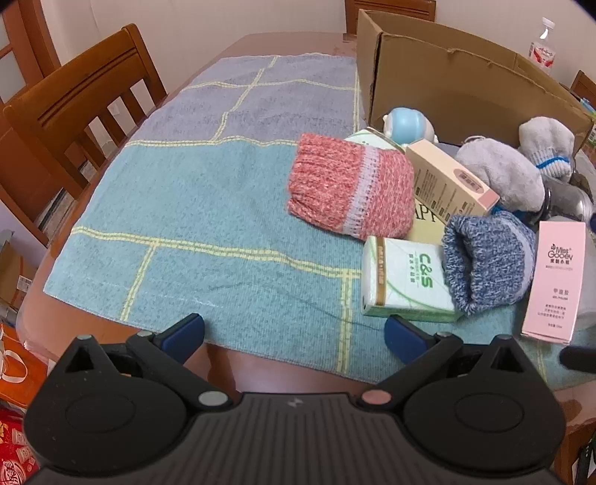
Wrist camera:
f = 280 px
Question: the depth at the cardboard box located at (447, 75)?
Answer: Roughly 18.1 cm.

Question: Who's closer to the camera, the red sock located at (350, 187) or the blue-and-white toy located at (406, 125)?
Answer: The red sock.

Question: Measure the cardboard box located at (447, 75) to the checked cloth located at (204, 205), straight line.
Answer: Roughly 23.9 cm.

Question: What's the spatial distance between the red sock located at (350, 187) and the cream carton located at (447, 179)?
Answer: Roughly 7.3 cm.

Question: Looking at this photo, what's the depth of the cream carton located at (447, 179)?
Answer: Roughly 16.7 cm.

